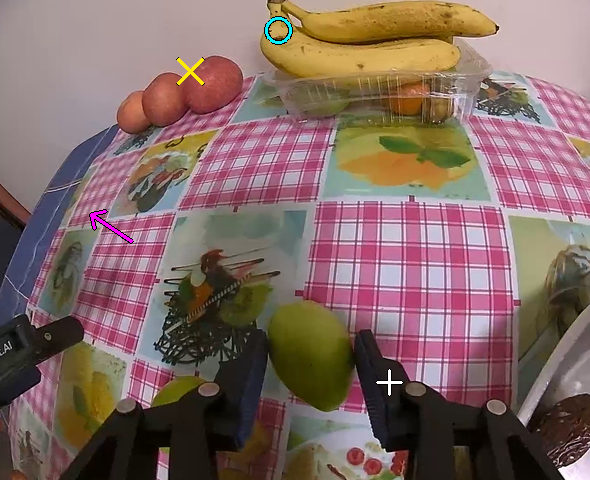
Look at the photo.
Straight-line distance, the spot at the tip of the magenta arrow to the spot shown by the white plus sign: 37.5 centimeters.
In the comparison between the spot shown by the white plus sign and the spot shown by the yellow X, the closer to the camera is the spot shown by the white plus sign.
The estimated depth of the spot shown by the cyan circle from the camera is 18.9 centimeters.
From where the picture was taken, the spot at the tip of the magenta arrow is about 29.2 centimeters away.
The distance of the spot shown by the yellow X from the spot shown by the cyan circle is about 16.1 centimeters.
